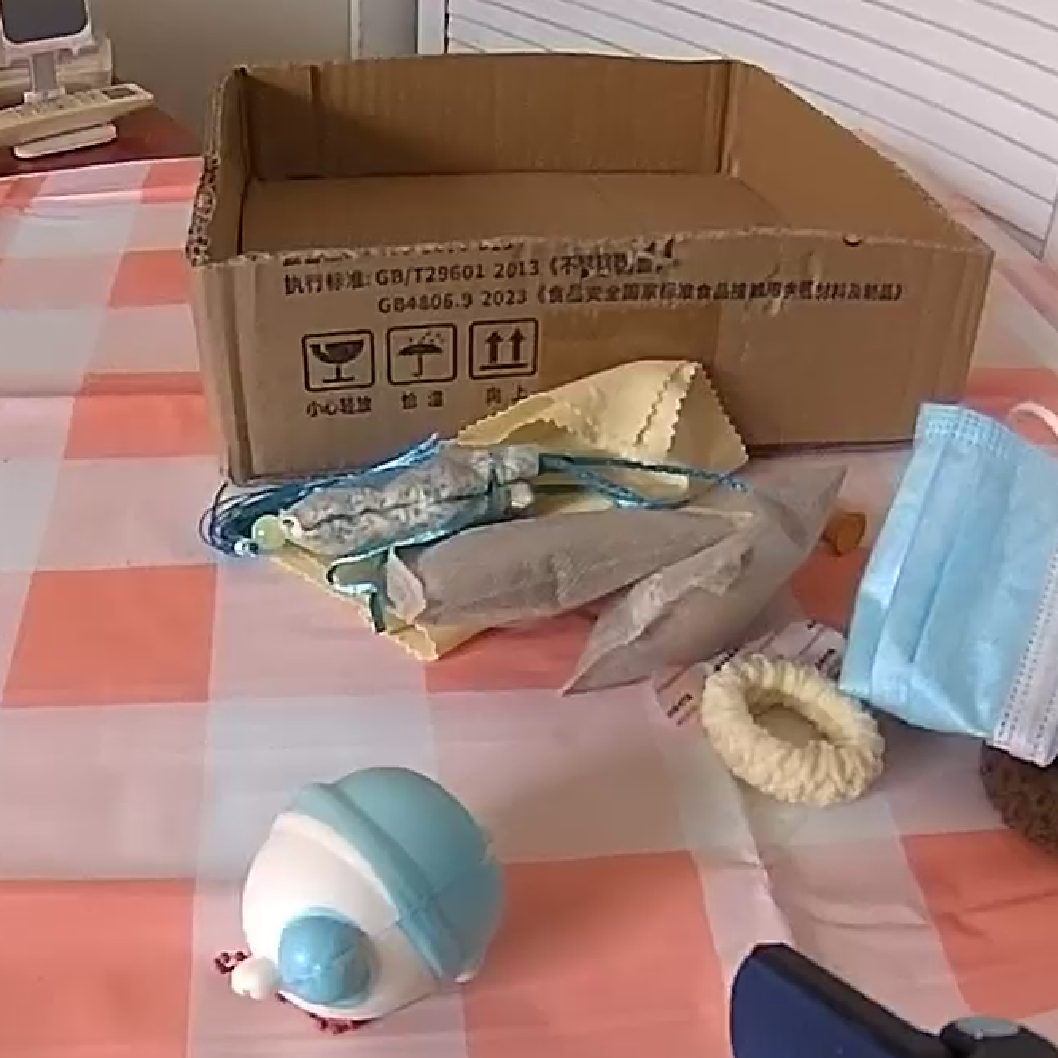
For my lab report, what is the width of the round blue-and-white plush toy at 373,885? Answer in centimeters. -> The real-world width of the round blue-and-white plush toy at 373,885 is close to 4.7 cm.
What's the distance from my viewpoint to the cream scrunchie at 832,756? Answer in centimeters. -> The cream scrunchie at 832,756 sits 26.4 cm from the camera.
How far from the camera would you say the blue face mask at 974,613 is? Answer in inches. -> Along the camera's viewing axis, the blue face mask at 974,613 is 10.5 in out.
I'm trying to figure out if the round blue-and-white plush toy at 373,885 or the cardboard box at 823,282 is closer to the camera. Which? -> In the comparison between the round blue-and-white plush toy at 373,885 and the cardboard box at 823,282, the closer to the camera is the round blue-and-white plush toy.
